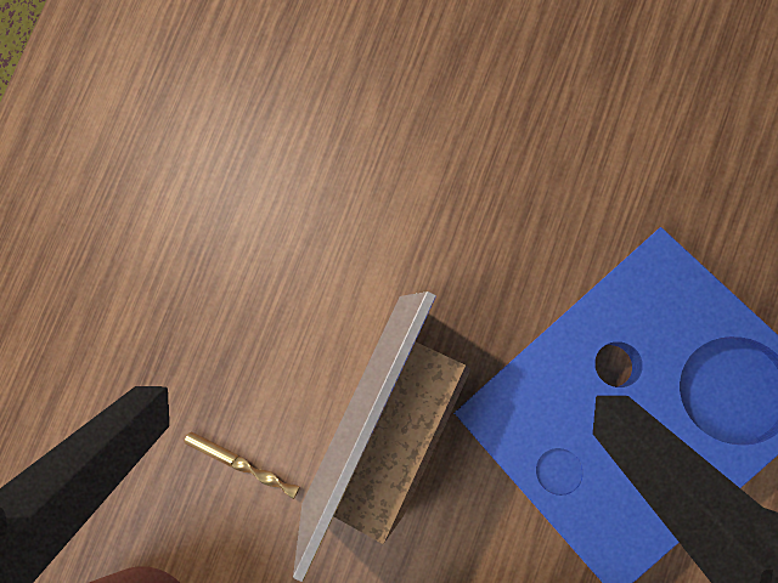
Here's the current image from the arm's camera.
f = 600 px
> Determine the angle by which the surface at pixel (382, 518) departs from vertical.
90°.
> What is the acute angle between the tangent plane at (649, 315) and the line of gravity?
90°.
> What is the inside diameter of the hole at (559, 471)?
2 centimetres.
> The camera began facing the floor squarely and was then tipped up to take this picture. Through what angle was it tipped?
13°.
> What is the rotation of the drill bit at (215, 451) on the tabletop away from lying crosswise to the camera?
24°.
